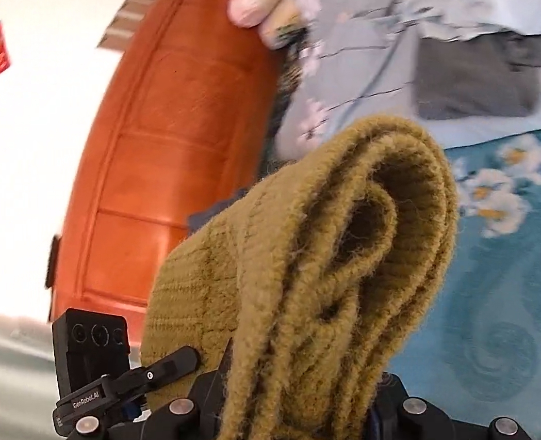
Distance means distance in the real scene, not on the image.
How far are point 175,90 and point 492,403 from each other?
3.895ft

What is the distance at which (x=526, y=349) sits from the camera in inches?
10.08

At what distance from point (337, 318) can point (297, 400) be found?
0.03 m

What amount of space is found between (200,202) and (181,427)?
1.00 m

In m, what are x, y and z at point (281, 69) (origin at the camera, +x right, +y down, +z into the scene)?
(0.037, -0.606, 1.180)

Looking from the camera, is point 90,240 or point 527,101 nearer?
point 527,101

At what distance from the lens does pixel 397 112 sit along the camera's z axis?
19.35 inches

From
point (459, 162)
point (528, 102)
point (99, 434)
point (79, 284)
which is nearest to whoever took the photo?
point (99, 434)

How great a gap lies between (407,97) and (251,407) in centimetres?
53.0

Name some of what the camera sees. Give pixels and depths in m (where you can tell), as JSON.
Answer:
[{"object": "sweater", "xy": [337, 271]}, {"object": "orange-brown headboard", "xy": [171, 168], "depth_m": 1.014}]

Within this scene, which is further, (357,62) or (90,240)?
(90,240)

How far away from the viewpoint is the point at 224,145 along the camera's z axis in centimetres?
108.4

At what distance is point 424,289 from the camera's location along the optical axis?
0.08 m

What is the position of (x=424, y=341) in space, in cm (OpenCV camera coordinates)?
(22.5, 17.3, 40.1)

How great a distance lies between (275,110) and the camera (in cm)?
111.2

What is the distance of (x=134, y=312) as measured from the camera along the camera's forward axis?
95.3 centimetres

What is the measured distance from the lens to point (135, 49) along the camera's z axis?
3.239ft

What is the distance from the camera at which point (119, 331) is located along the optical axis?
0.29 m
